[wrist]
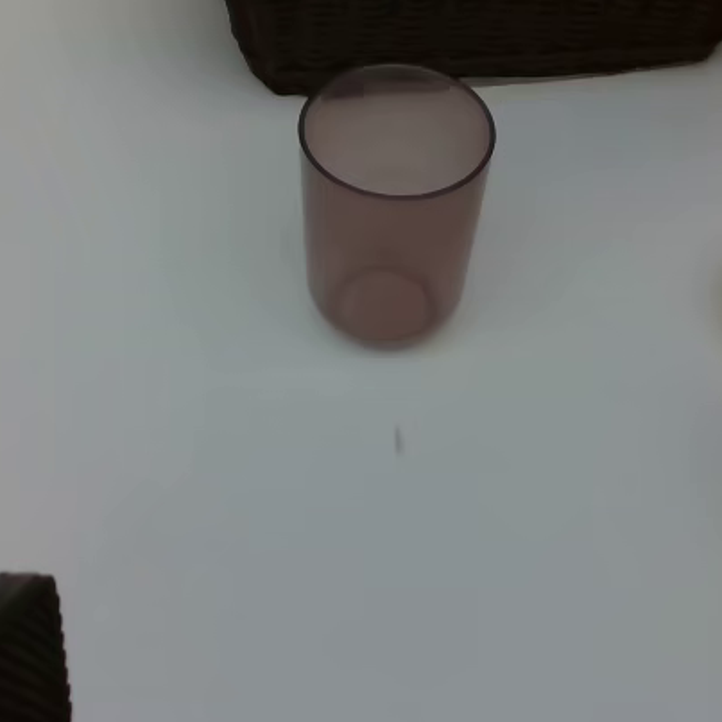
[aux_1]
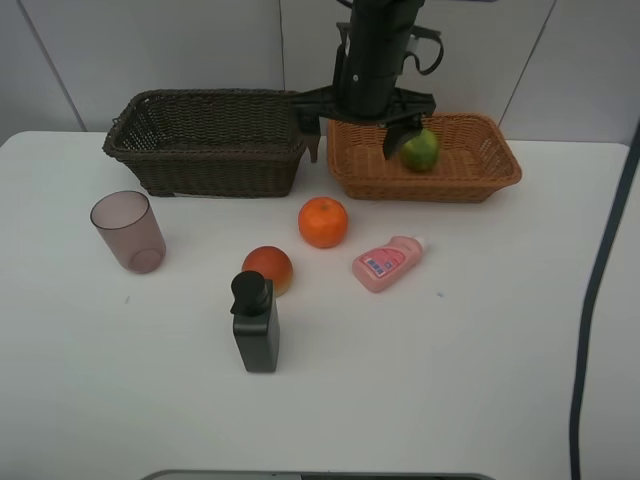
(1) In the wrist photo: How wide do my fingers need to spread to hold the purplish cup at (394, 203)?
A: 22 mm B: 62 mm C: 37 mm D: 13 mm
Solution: B: 62 mm
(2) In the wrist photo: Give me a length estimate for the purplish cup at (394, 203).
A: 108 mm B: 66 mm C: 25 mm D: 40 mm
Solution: A: 108 mm
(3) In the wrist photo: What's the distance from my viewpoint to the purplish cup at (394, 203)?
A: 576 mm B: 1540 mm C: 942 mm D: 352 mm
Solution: D: 352 mm
